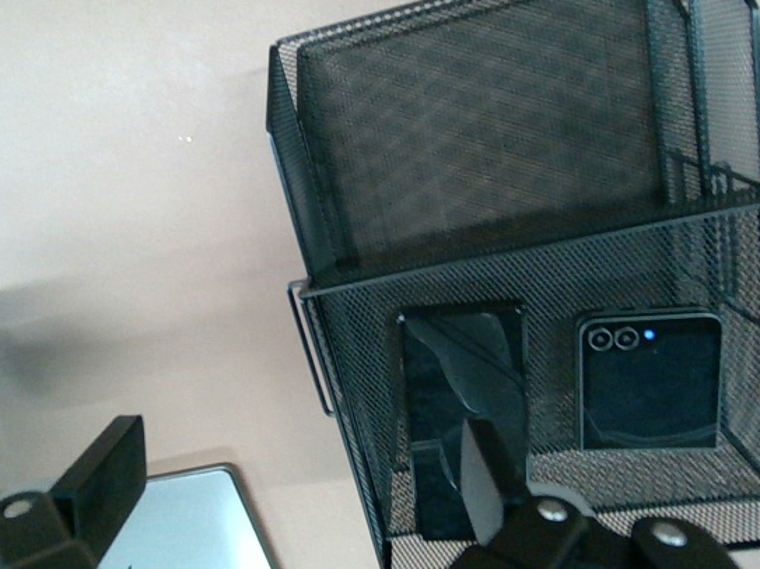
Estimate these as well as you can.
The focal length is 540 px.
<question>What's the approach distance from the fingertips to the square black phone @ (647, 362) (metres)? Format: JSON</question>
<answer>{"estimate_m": 0.120}</answer>
